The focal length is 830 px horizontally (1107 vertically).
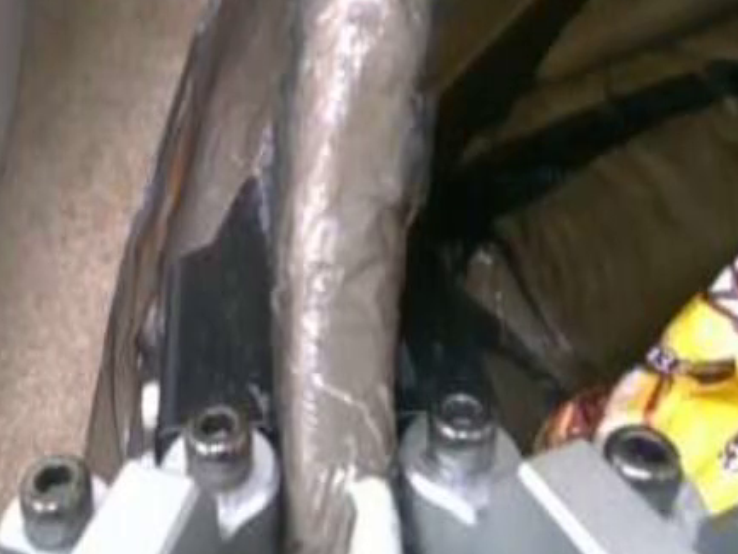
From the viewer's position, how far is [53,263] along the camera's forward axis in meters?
0.677

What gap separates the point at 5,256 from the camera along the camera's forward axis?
67.5cm

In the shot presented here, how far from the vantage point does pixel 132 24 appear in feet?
2.744

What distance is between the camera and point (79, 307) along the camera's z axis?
65.9 cm

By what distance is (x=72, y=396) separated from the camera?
61.9 centimetres

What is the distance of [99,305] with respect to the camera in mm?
660

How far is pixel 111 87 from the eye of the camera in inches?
30.97

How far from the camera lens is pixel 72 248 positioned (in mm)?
687
